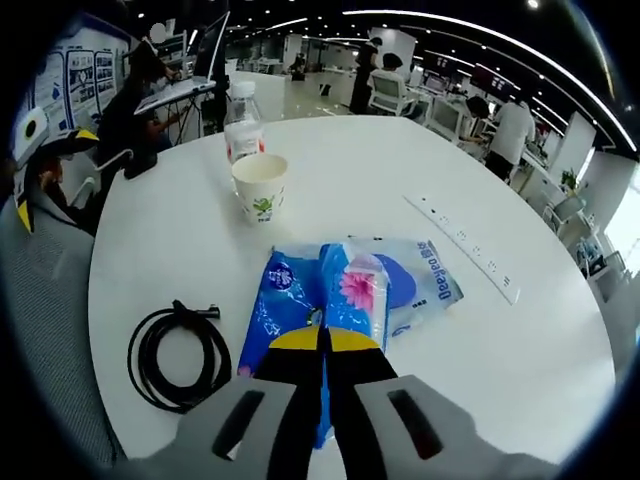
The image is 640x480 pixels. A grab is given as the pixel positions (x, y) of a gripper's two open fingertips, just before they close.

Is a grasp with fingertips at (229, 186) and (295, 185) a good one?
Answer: Yes

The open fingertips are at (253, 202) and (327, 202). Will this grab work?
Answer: No

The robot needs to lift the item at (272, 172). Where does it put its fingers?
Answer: [[227, 190], [294, 183]]

